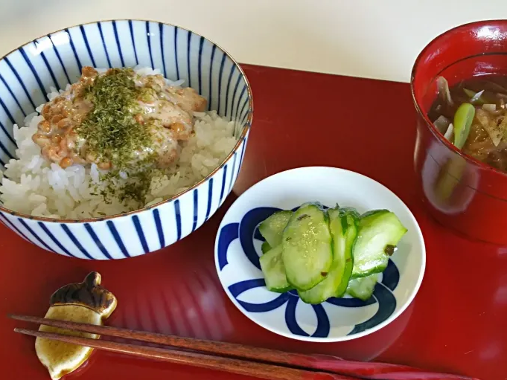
Query: Width of the small white dish please. A rough figure will do. Write numbers in words.
Result: ninety-three millimetres
Query: Give the depth of the wooden chopstick located at <292, 360> relative to the camera. A rough figure will do. Write numbers in words.
Result: three hundred six millimetres
